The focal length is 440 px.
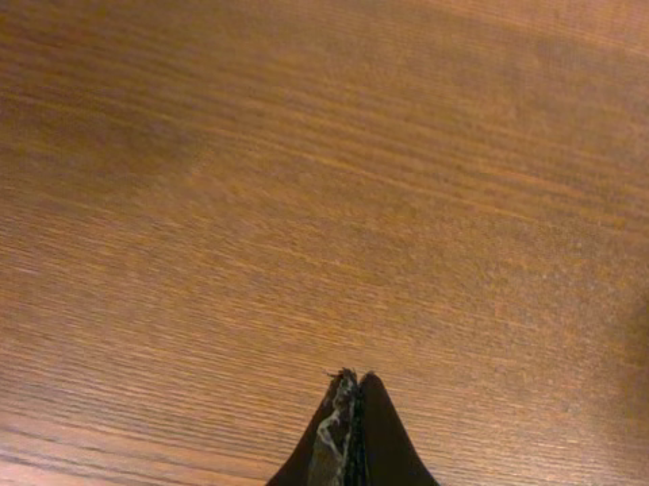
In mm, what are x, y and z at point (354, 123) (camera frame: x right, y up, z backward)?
(16, 62, -228)

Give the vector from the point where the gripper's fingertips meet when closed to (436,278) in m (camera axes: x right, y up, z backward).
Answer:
(0.047, 0.016, -0.119)

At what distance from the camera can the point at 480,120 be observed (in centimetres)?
22.6

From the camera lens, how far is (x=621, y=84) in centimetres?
22.6

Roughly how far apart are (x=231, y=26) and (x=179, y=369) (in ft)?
0.582

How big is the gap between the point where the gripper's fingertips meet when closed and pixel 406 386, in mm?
121

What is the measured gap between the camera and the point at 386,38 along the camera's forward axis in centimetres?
23.5

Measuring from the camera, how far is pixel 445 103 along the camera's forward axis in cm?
22.8

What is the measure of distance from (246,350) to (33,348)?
98 mm

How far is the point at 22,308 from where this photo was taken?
8.59 inches

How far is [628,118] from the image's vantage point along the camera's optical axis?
0.734 ft

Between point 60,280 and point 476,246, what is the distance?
0.663 ft

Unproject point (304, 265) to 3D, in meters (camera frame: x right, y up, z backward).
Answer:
(-0.009, -0.011, -0.217)

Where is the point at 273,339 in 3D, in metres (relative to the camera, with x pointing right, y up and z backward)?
(-0.024, -0.046, -0.212)

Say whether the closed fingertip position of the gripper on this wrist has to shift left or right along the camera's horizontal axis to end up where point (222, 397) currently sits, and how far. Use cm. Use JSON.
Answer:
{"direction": "left", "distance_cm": 5.5}

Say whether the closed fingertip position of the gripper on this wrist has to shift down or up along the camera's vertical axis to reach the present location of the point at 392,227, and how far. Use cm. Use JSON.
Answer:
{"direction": "up", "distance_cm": 4.2}

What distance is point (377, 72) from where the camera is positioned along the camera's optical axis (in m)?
0.232

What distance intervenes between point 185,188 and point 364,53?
117 mm

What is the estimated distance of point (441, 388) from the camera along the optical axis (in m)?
0.206

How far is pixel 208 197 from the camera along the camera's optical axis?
22.3 cm

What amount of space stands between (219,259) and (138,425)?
8.4 centimetres

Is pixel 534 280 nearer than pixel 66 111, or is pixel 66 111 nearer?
pixel 534 280

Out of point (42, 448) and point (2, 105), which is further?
point (2, 105)

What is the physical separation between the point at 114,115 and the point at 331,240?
0.417 feet
